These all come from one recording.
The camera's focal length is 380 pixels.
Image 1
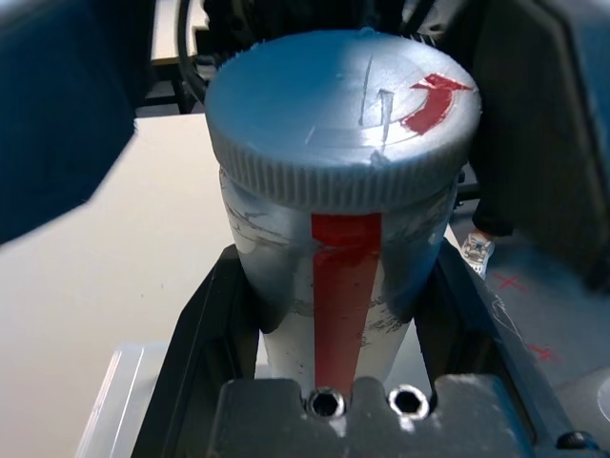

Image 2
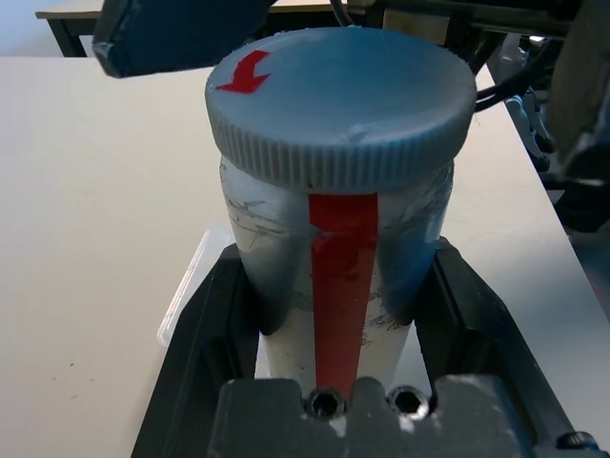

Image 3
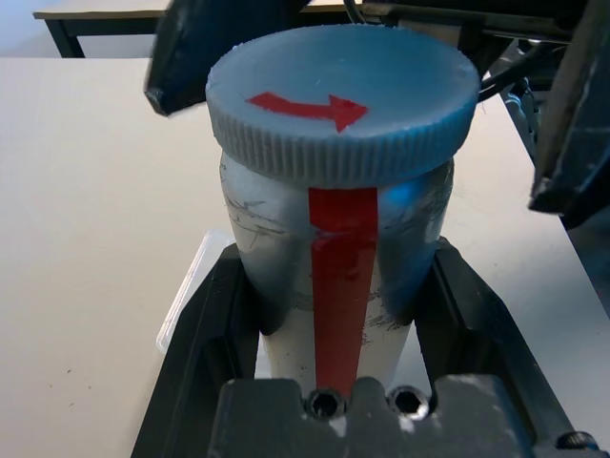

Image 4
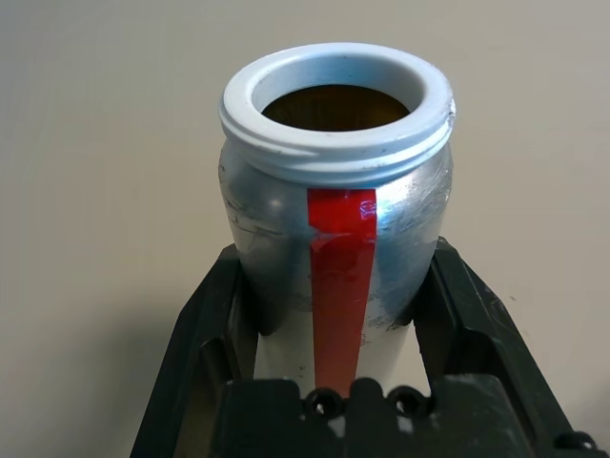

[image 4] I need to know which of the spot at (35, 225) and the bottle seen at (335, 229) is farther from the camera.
the spot at (35, 225)

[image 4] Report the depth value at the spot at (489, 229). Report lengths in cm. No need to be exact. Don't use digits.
twenty-three centimetres

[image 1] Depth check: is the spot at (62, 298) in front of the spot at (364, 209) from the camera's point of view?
no

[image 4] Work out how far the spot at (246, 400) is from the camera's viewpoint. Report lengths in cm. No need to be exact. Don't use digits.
six centimetres

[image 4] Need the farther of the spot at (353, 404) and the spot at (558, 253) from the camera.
the spot at (558, 253)

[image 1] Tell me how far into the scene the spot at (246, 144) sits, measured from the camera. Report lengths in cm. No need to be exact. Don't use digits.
six centimetres

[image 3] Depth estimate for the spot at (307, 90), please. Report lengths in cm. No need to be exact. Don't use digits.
seven centimetres

